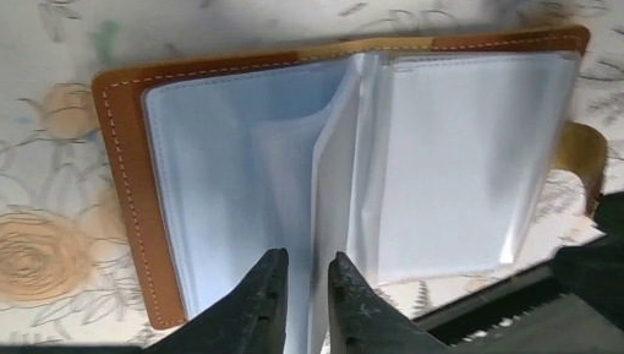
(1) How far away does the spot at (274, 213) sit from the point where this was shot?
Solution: Somewhere near 0.178 meters.
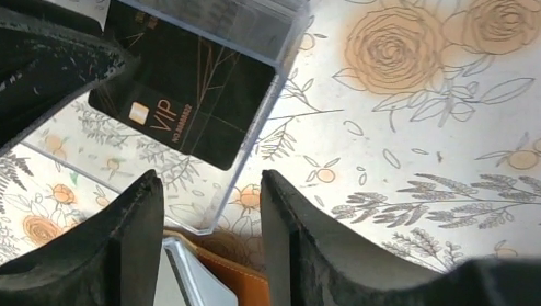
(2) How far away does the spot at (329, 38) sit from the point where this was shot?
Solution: Somewhere near 0.211 meters.
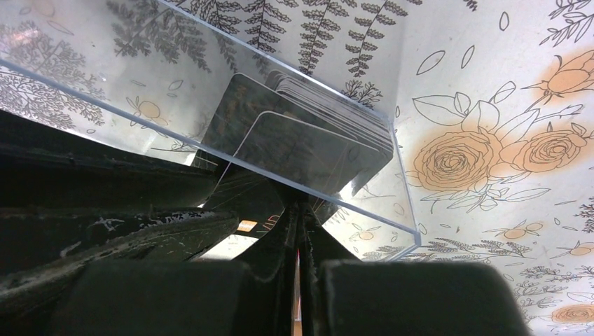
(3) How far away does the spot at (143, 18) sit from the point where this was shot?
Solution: Somewhere near 0.117 meters.
